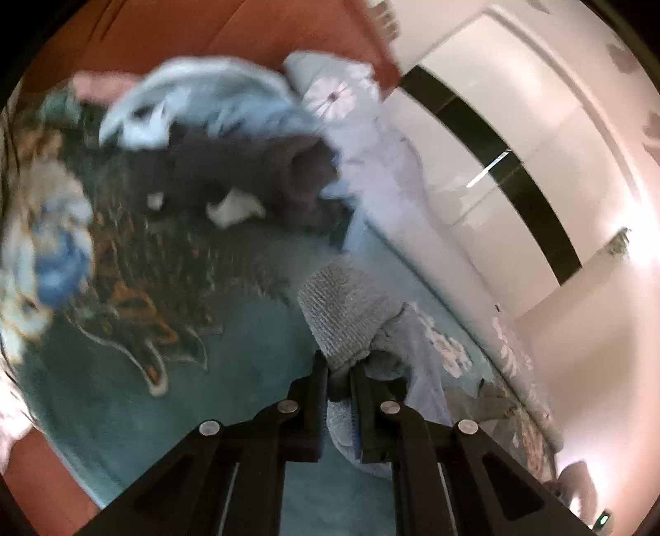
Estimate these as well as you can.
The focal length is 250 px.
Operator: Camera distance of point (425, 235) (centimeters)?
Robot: about 72.9 centimeters
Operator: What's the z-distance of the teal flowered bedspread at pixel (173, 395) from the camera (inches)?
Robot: about 5.4 inches
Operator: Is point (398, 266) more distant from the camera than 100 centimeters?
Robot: no
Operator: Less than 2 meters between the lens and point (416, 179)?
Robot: yes
